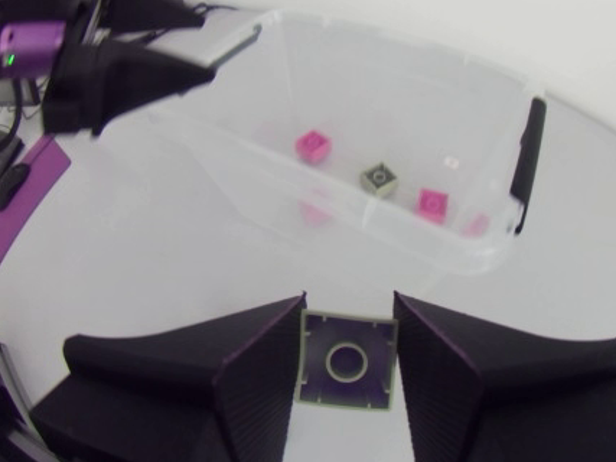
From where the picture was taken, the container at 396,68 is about 27 cm away.
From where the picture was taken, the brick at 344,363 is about 10 cm away.
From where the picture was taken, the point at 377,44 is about 26 cm away.
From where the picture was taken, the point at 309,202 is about 18 cm away.
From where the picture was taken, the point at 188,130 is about 21 cm away.
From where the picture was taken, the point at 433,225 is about 14 cm away.
